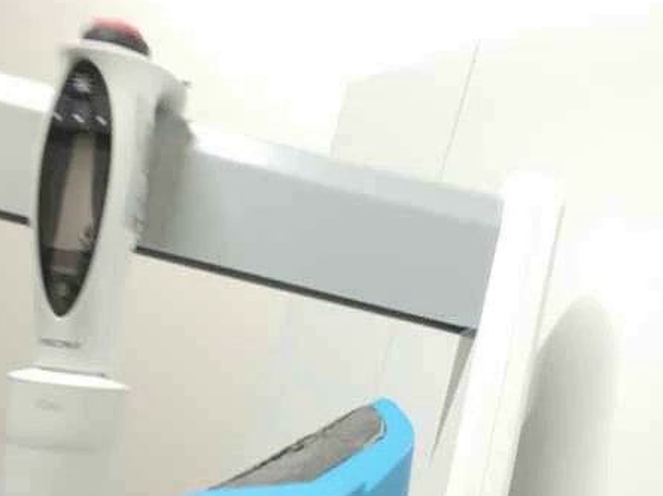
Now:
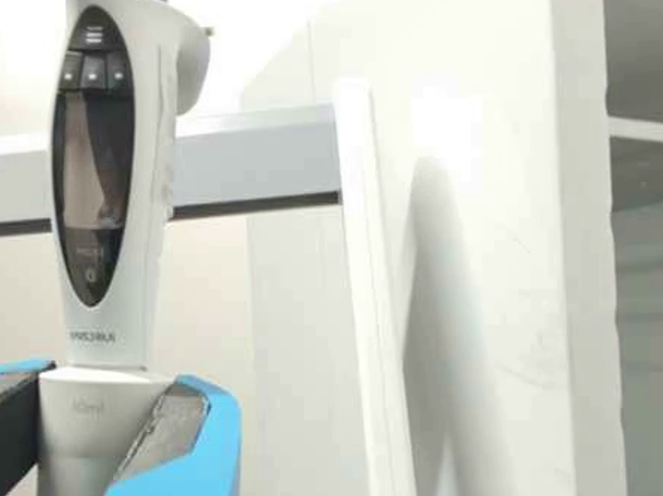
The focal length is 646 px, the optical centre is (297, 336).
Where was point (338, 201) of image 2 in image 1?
[464, 332]
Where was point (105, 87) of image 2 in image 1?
moved
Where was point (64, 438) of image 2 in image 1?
moved
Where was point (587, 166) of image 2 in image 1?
out of view
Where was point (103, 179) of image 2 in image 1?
moved
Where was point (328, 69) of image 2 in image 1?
[483, 116]
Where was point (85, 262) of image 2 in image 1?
moved
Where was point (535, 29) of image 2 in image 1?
out of view
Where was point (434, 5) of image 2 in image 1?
out of view
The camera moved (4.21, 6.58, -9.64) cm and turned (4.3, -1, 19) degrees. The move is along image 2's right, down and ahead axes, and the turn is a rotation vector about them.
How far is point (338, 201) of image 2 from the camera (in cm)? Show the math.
In image 1: (464, 332)
Lens distortion: small
Corrected for the turn = (464, 332) rotated by (-4.3, 1, -19) degrees = (473, 323)
Shift in x = 473 − 338 = 135 px
Pixels from centre = 473 − 297 = 176 px
Depth = (focal length × move right − pixels from centre × move ahead) / shift = (646 × 4.21 − 176 × (-9.64)) / 135 = (2719.66 − (-1696.64)) / 135 = 4416.3 / 135 = 32.7 cm
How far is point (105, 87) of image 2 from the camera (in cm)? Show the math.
In image 1: it moved, so can't triangulate
Depth ≈ 11.2 cm
